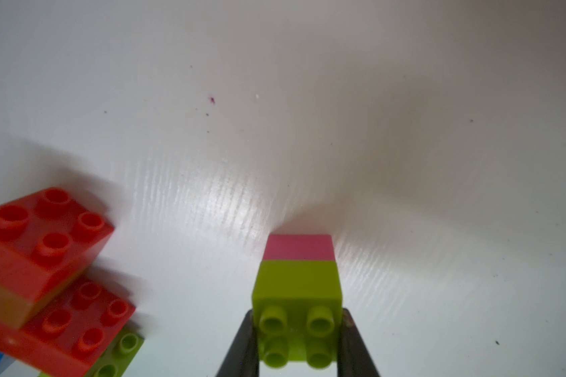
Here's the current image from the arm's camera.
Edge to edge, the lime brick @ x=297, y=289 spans 3.1 cm.
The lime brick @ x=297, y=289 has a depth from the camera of 8.0 cm.
